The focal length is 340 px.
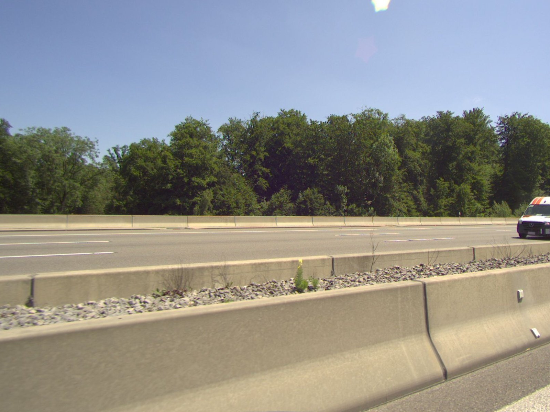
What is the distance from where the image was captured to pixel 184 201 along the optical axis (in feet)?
185

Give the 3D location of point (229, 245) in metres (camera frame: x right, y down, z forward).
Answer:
(-1.68, 1.42, 12.60)

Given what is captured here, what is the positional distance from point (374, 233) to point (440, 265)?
564 inches

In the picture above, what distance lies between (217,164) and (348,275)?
59486 mm

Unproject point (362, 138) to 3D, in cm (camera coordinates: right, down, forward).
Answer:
(1734, -1268, 6637)

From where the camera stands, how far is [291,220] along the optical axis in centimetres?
2753

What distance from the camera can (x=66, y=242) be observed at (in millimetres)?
12495

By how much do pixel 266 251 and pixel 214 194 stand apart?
1984 inches

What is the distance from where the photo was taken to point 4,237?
13.8 meters

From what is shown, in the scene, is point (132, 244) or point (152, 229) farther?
point (152, 229)

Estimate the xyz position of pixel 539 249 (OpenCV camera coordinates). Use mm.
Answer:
(6272, 989, 7910)

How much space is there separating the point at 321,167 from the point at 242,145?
18593 millimetres

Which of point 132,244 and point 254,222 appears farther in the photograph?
point 254,222

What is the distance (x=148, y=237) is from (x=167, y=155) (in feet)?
147

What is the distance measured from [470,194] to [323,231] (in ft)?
233

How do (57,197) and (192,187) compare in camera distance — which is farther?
(57,197)

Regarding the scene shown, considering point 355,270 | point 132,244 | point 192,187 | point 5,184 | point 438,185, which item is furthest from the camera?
point 438,185

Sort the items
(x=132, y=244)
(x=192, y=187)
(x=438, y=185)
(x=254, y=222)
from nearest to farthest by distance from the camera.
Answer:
1. (x=132, y=244)
2. (x=254, y=222)
3. (x=192, y=187)
4. (x=438, y=185)

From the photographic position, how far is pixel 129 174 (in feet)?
212

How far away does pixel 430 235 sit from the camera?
1933 cm

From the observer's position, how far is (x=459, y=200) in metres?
78.0

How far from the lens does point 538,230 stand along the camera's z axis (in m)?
21.0

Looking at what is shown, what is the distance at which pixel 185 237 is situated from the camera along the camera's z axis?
50.9ft
